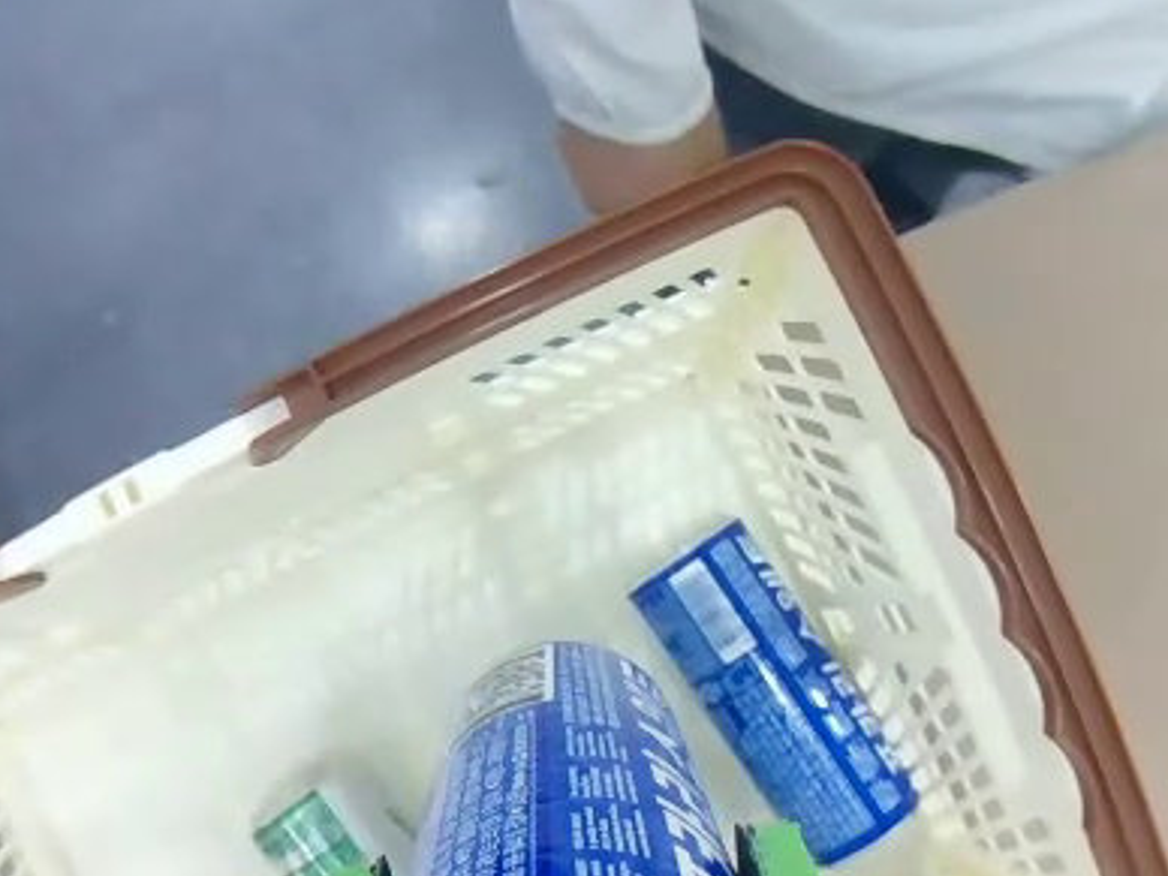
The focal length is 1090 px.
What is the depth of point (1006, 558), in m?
0.238
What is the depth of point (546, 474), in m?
0.431
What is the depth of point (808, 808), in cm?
38.2
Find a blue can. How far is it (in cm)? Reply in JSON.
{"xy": [787, 705], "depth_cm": 38.0}
